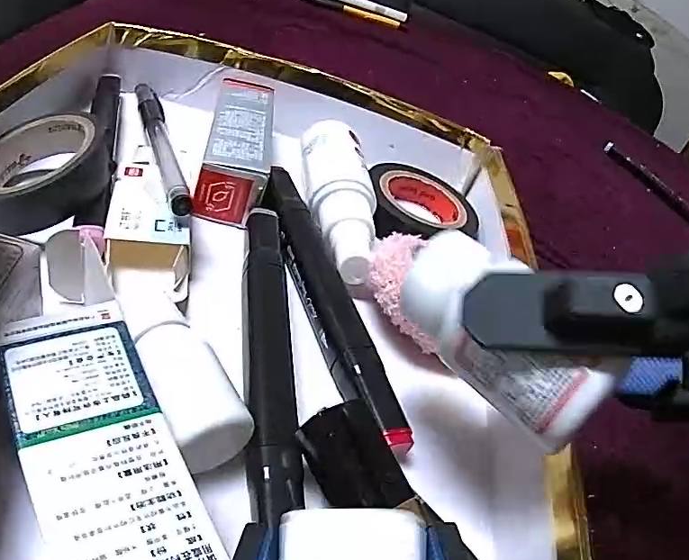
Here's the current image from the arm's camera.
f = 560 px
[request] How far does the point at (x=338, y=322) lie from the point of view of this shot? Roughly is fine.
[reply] approx. 18cm
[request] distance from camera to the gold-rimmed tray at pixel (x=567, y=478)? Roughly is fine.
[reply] approx. 14cm
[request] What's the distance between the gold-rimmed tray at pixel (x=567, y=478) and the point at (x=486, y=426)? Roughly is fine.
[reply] approx. 5cm
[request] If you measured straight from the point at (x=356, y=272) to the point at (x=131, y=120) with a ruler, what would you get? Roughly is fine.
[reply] approx. 14cm
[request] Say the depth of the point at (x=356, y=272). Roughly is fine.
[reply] approx. 20cm
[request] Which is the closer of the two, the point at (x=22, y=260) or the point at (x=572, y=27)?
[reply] the point at (x=22, y=260)
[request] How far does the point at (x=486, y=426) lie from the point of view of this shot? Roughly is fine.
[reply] approx. 19cm
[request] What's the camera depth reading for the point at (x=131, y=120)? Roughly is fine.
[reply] approx. 25cm
